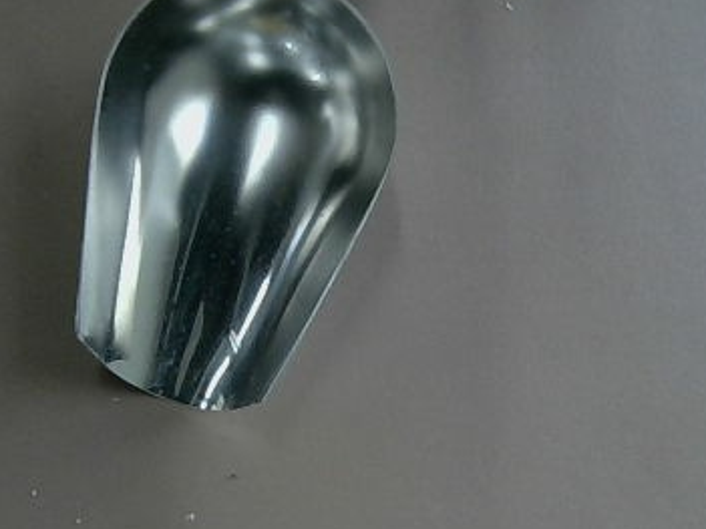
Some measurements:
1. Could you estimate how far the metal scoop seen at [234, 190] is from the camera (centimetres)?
31.8 centimetres
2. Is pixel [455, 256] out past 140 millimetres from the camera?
yes
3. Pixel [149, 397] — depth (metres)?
0.332 metres
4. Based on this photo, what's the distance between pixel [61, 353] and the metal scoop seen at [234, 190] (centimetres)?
8.8 centimetres
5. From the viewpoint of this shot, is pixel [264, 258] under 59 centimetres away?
yes
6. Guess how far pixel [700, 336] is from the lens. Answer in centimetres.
34.2 centimetres
